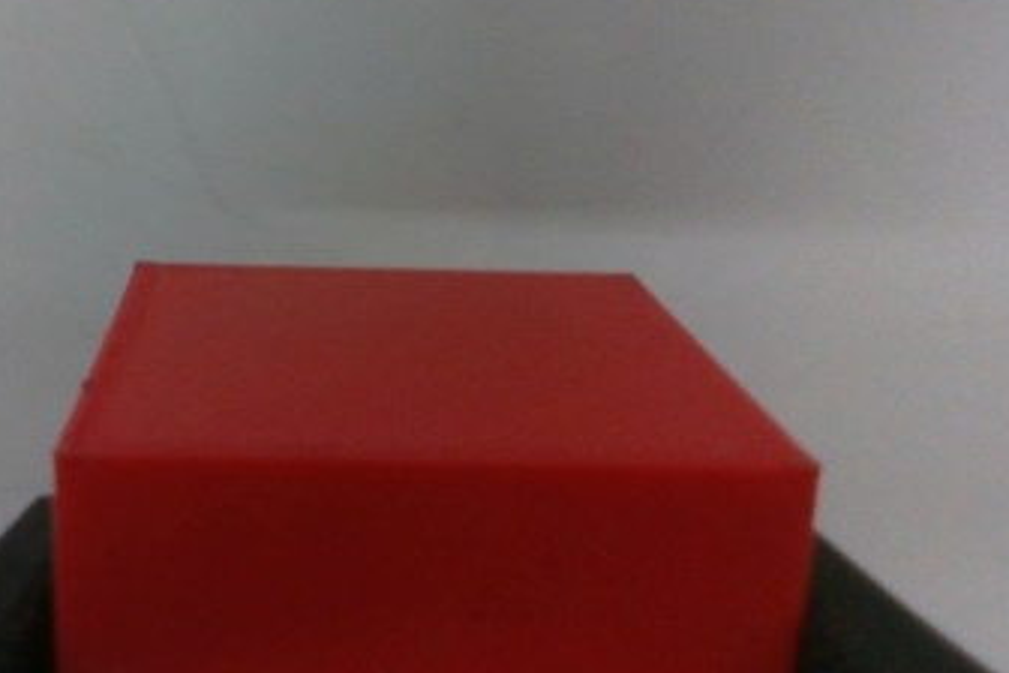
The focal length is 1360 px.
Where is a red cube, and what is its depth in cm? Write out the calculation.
Position in the image: (433, 512)
Endpoints: (55, 530), (809, 530)
Size in the image = 809 - 55 = 754 px
Real size ≈ 5.3 cm
Depth = focal length × real size / size in the image = 1360 × 5.3 / 754 = 9.6 cm
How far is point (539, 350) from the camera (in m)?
0.12
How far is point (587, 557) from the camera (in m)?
0.10
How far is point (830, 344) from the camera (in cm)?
18.9
